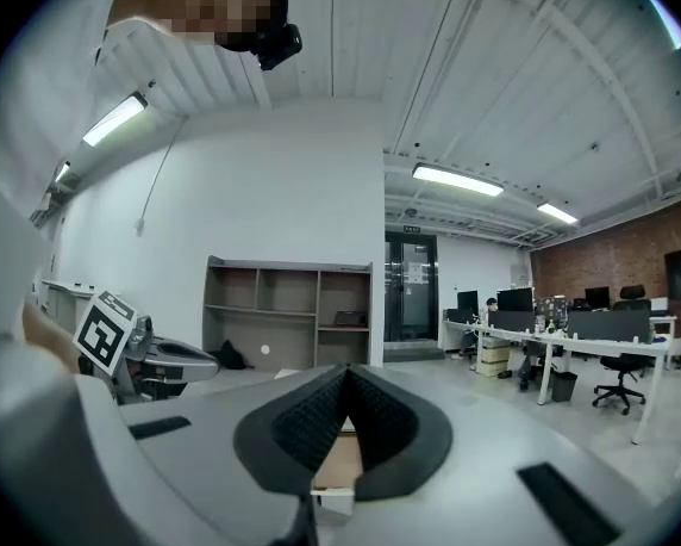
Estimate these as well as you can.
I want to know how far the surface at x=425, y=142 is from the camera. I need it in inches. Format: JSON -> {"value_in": 67}
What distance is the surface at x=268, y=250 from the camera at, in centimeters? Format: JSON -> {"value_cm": 101}
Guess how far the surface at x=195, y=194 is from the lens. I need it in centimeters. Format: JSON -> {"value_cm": 108}
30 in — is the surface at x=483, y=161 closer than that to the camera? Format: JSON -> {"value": false}
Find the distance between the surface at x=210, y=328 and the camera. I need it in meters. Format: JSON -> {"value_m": 0.86}
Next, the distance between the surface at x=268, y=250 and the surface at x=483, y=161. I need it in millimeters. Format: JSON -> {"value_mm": 2718}
